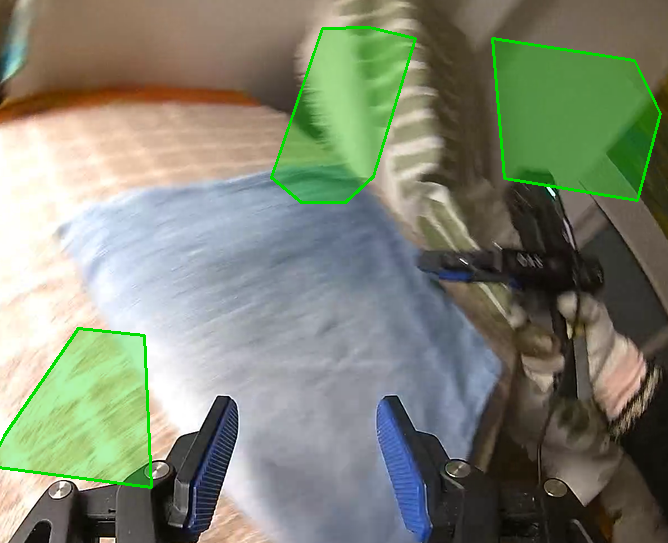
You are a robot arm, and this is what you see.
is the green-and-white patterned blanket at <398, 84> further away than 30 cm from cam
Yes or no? yes
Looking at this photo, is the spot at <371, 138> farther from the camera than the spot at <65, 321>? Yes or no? yes
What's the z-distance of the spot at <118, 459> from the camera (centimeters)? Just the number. 11.4
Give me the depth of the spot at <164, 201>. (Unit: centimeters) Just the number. 23.3
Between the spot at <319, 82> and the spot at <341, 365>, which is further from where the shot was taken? spot at <319, 82>
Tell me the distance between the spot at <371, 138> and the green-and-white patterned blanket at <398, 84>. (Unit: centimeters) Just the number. 10.2
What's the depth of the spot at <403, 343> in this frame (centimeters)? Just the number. 23.2
